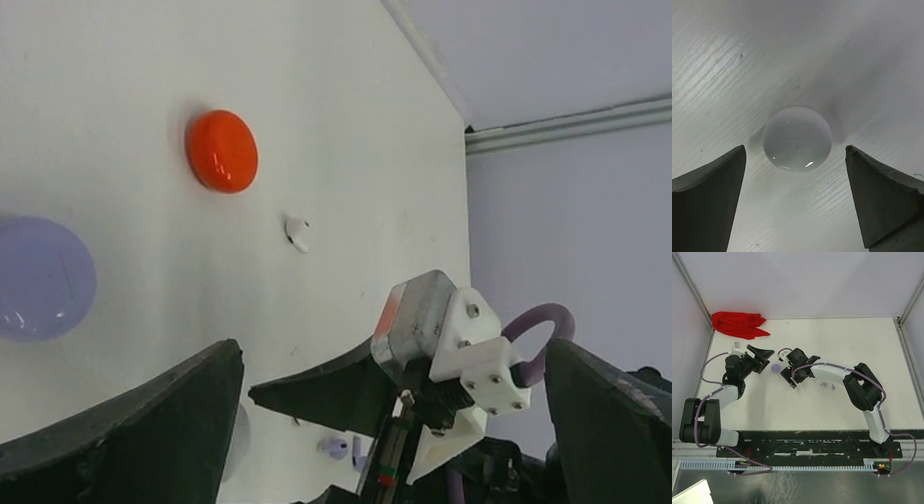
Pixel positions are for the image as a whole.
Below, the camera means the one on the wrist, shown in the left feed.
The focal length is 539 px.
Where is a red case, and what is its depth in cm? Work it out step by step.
Location: (221, 152)
Edges: (221, 110), (221, 191)
Span in pixels = 191 - 110 = 81 px
Actual span ~ 4.7 cm
Distance = focal length * actual span / span in pixels = 539 * 4.7 / 81 = 31.3 cm
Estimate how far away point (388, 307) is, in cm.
20.5
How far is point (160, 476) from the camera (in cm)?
9.7
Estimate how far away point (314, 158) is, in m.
0.441
